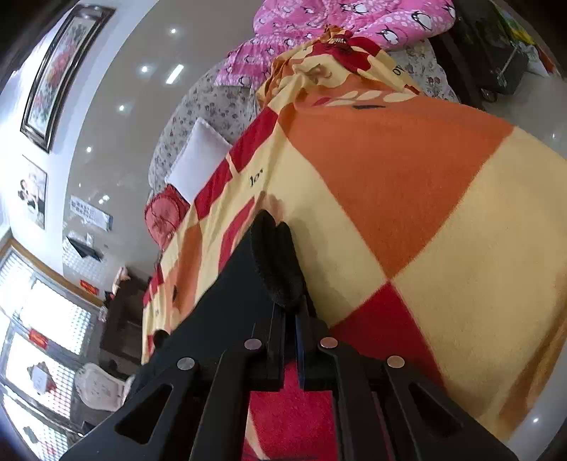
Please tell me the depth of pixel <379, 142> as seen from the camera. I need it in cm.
12.4cm.
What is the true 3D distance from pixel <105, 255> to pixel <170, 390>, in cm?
235.8cm.
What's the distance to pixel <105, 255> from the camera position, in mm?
1604mm.
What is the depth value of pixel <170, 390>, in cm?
5.2cm.
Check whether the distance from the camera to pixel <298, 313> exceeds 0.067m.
Yep.
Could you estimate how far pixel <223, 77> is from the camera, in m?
0.734m.
